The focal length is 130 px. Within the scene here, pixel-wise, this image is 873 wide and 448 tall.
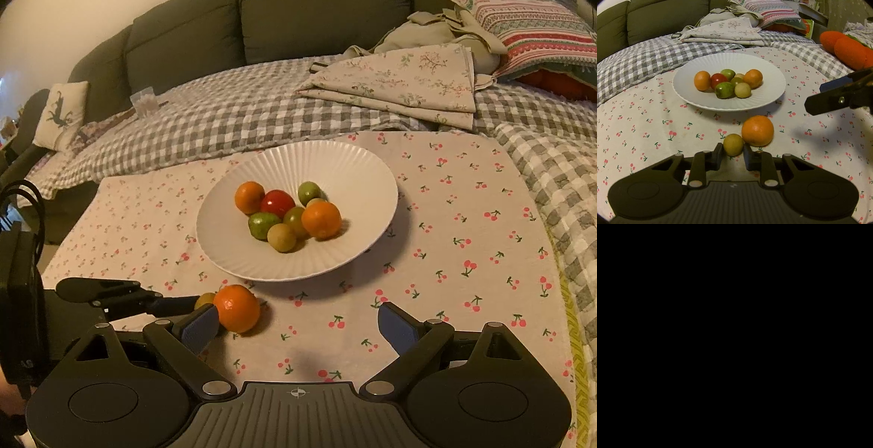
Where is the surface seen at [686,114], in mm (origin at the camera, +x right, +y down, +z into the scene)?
(-80, -2, 210)

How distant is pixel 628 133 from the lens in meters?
0.175

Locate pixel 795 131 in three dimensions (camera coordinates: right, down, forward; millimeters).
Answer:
(99, 24, 187)

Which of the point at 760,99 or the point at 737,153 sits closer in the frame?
the point at 737,153

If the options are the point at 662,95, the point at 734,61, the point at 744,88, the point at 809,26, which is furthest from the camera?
the point at 809,26

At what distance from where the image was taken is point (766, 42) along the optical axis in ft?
1.470

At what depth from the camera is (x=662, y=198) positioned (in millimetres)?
42

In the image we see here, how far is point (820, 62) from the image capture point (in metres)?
0.305

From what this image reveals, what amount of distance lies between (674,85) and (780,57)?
31.8 centimetres

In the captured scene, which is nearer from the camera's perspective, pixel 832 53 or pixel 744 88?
pixel 744 88

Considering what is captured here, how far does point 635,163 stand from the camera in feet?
0.455

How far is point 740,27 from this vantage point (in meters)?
0.470

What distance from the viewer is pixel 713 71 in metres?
0.281

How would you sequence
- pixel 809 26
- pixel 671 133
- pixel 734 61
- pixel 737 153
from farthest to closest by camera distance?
pixel 809 26, pixel 734 61, pixel 671 133, pixel 737 153

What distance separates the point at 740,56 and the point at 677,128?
0.226 meters

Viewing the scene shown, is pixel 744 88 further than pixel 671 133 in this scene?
Yes

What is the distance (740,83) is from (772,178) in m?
0.169

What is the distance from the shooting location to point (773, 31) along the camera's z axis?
0.546 metres

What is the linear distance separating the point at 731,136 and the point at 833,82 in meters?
0.165

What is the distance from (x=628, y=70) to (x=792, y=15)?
784 mm

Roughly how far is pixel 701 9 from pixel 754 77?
776 mm

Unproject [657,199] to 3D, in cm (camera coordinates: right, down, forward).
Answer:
(-3.4, 3.8, 4.1)

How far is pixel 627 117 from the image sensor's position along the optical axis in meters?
0.200
